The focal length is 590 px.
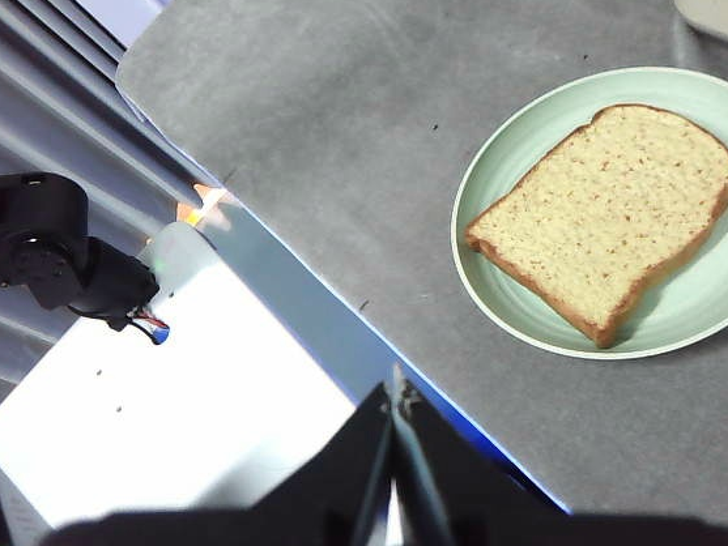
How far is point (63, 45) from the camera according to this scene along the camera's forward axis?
128.7cm

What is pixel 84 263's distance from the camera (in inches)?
17.19

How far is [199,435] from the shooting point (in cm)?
44.6

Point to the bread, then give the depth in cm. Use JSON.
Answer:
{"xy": [608, 212], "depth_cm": 34.6}

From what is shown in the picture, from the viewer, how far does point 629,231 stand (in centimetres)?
33.4

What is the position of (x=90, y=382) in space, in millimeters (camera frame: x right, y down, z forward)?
(-236, 95, 525)

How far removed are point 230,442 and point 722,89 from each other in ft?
1.30

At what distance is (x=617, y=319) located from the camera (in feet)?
1.04

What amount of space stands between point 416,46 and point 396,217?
0.17 m

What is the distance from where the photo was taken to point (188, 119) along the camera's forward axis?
636 millimetres

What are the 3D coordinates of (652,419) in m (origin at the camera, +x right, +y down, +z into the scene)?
(0.154, 0.079, 0.307)

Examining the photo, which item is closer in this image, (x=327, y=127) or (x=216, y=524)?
(x=216, y=524)

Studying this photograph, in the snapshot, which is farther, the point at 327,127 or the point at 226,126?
the point at 226,126

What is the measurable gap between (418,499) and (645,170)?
12.42 inches

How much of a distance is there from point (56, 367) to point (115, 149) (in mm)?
1041

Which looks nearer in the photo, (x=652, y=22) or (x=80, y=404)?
(x=652, y=22)

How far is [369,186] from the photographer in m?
0.48

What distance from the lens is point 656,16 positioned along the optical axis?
416 mm
